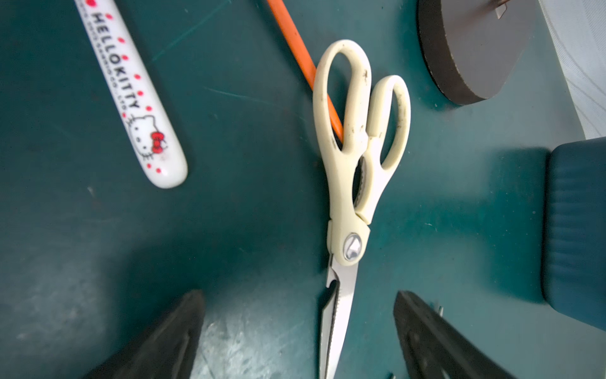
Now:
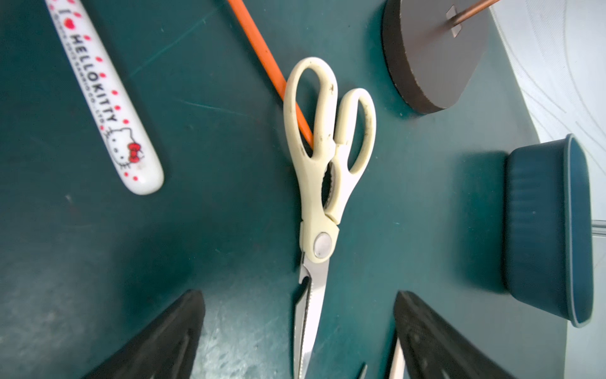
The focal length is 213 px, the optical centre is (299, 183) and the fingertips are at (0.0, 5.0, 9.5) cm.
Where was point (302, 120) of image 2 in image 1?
[332, 109]
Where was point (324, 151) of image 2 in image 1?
[355, 144]
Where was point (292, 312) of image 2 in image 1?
[318, 318]
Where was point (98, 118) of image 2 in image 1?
[121, 104]
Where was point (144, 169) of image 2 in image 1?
[167, 160]
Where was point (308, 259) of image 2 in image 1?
[337, 261]
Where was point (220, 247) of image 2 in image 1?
[244, 245]
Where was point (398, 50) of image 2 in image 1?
[437, 33]
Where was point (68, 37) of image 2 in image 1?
[90, 16]
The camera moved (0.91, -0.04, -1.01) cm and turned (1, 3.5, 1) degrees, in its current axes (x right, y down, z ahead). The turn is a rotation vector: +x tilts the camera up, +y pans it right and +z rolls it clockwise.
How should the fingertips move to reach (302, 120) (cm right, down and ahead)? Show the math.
In image 1: (332, 109)
Lens distortion: small
Corrected for the turn = (332, 109) rotated by (-1, -3.5, -1) degrees = (317, 113)
Shift in x = 317 - 302 = 15 px
Pixels from centre = 317 - 299 = 18 px
Depth = (focal length * move right - pixels from centre * move ahead) / shift = (213 * 0.91 - 18 * (-1.01)) / 15 = (193.83 - (-18.18)) / 15 = 212.01 / 15 = 14.1 cm
Right of the camera: about 0.2 cm
Down from the camera: about -4.0 cm
From the fingertips = (right, down, depth) - fingertips = (0.2, -4.0, 14.1) - (0.0, 5.0, 9.5) = (0.2, -9.0, 4.6) cm
Would the fingertips close on that exact spot? no
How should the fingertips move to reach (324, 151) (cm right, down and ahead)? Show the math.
In image 1: (355, 144)
Lens distortion: small
Corrected for the turn = (355, 144) rotated by (-1, -3.5, -1) degrees = (341, 148)
Shift in x = 341 - 324 = 17 px
Pixels from centre = 341 - 299 = 42 px
Depth = (focal length * move right - pixels from centre * move ahead) / shift = (213 * 0.91 - 42 * (-1.01)) / 17 = (193.83 - (-42.42)) / 17 = 236.25 / 17 = 13.9 cm
Right of the camera = (x - centre x) * depth / focal length = (324 - 299) * 13.9 / 213 = 1.6 cm
Down from the camera = (y - centre y) * depth / focal length = (151 - 183) * 13.9 / 213 = -2.1 cm
From the fingertips = (right, down, depth) - fingertips = (1.6, -2.1, 13.9) - (0.0, 5.0, 9.5) = (1.6, -7.1, 4.4) cm
Would the fingertips close on that exact spot? no
